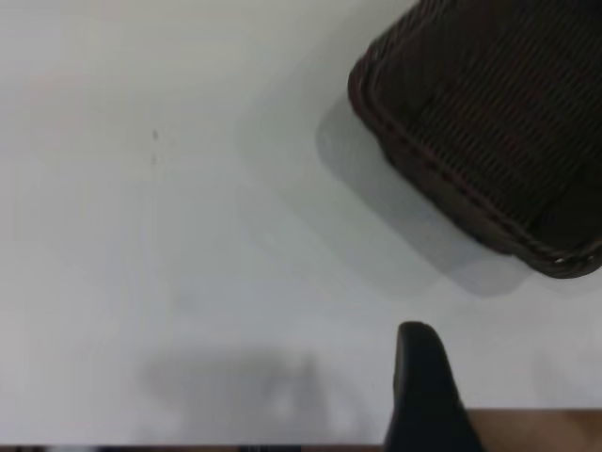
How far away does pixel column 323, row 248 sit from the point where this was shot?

~44.0 centimeters

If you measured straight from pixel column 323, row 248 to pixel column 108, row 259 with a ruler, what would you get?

~15.9 centimeters

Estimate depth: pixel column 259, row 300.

~42.7 centimeters

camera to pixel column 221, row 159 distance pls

~45.2 centimeters

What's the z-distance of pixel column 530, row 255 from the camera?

~36.0 centimeters

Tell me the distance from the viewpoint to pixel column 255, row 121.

~46.2 centimeters

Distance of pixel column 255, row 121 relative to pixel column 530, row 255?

~23.1 centimeters

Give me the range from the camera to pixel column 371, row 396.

~41.7 centimeters

